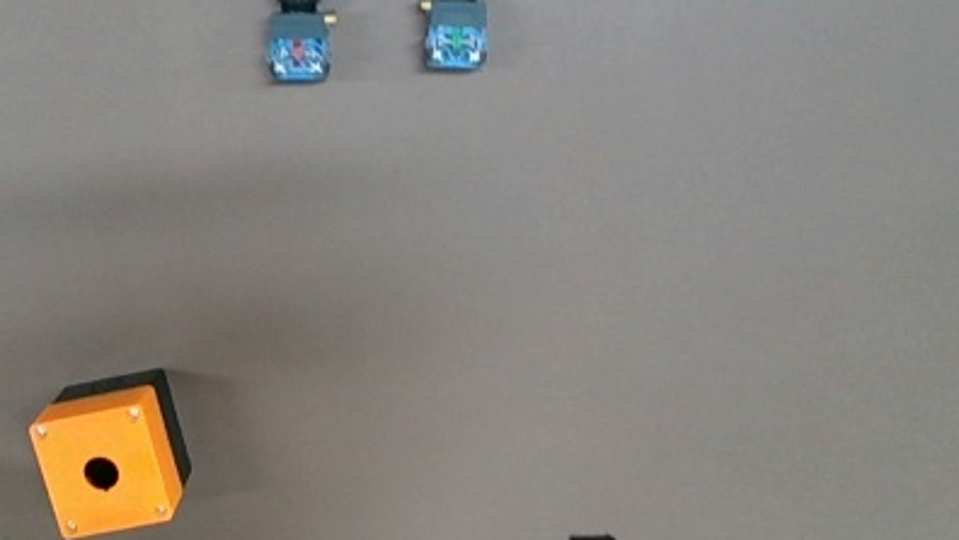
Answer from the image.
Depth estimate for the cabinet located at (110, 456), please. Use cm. 56
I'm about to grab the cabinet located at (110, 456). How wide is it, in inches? 3
